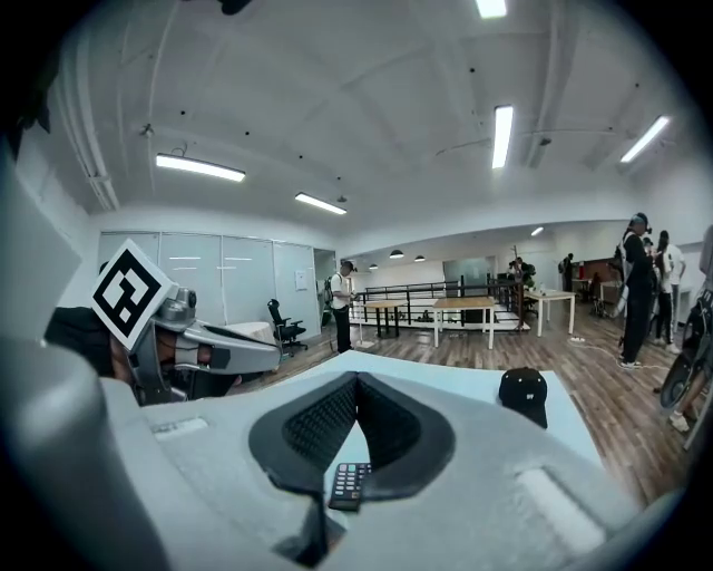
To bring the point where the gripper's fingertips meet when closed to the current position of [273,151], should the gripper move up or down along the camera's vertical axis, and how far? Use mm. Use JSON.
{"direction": "up", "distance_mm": 2451}

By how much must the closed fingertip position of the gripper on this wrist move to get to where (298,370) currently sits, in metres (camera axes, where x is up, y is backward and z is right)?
(-1.239, -2.295, -0.957)

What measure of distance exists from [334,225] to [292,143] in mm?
2855

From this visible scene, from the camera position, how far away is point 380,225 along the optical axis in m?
4.352

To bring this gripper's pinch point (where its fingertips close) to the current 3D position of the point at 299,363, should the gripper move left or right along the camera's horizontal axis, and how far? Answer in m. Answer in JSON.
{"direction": "left", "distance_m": 1.035}

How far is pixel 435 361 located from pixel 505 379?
6.643ft

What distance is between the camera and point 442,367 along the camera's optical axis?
77.1cm

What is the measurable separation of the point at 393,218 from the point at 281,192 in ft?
9.322

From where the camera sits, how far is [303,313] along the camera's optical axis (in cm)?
401.1

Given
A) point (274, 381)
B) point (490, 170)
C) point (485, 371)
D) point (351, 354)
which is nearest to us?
point (485, 371)

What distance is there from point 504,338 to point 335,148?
15.137 feet

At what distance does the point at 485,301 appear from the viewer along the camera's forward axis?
252.7cm

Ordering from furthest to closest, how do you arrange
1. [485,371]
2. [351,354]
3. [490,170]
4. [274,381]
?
1. [490,170]
2. [274,381]
3. [351,354]
4. [485,371]

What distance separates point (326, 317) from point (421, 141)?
356.8cm

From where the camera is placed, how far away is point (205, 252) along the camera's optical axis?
233.2cm

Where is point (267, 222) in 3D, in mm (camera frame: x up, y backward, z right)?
(1471, -3351, -2045)

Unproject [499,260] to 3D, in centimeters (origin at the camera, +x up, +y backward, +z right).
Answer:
(122.3, -607.4, 611.9)

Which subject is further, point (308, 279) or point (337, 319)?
point (308, 279)

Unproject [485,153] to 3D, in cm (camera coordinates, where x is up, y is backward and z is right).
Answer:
(262.4, -228.5, 243.8)

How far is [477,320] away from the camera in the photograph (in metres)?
3.427

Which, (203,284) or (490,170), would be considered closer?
(203,284)

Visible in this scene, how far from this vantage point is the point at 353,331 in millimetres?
4324

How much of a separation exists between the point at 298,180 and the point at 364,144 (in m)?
1.616

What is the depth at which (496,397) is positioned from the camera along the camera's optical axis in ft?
1.499

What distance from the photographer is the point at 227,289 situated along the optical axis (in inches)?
103.62

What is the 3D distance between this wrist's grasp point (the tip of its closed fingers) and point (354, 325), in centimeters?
501.3

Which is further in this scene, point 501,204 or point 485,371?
point 501,204
